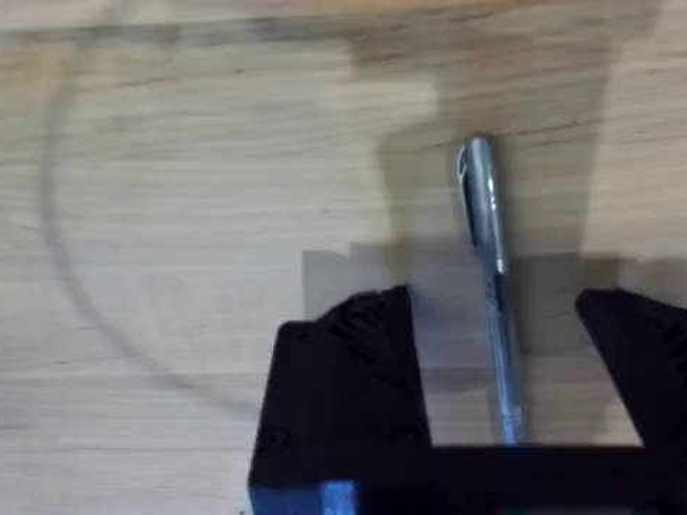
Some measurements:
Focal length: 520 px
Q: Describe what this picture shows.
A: A slim, shiny metallic object is on a pale wooden surface, with dark gripper jaws on either side of it.
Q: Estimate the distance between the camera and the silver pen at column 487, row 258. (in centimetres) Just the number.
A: 19.2
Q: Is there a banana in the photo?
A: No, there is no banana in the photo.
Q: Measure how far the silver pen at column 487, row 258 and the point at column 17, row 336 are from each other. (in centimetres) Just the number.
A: 19.6
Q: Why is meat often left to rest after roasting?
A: Resting helps the meat hold on to its juices when it is cut.
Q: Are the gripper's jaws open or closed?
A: They are open.
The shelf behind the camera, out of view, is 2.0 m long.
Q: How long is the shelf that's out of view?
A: 2.0 m
